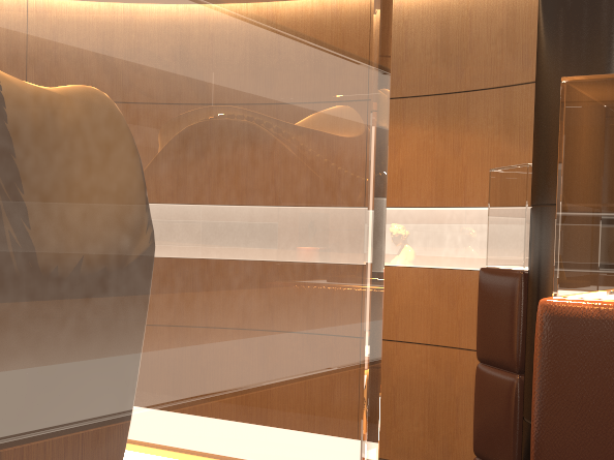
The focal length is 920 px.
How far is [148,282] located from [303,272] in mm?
94

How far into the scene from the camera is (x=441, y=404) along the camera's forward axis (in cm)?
600

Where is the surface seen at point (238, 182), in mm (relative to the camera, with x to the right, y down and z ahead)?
(-25, -17, 331)

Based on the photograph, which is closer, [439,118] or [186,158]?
[186,158]

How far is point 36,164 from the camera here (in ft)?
0.82

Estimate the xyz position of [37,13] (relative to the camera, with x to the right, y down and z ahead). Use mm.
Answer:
(-72, -58, 251)

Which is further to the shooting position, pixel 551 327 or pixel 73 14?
pixel 551 327

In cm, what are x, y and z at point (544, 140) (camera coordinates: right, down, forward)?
(90, -34, 348)

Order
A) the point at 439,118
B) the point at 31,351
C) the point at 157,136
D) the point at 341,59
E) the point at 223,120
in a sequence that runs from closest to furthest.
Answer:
the point at 31,351
the point at 157,136
the point at 223,120
the point at 341,59
the point at 439,118

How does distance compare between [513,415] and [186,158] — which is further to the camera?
[513,415]

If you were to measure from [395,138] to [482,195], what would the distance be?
0.81 m

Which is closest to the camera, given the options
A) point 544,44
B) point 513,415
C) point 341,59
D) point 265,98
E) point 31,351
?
point 31,351

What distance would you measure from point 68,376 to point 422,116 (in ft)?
19.8

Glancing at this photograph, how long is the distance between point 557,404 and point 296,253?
1.80 metres

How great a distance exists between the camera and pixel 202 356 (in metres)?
0.31

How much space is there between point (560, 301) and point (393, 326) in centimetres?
427

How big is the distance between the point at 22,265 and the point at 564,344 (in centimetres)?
191

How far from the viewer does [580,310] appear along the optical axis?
2014 mm

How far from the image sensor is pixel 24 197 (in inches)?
9.7

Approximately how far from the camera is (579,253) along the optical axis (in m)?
2.05

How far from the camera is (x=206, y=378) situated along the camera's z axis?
316 mm

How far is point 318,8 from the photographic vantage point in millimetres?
377

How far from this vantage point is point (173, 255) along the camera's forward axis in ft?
0.98
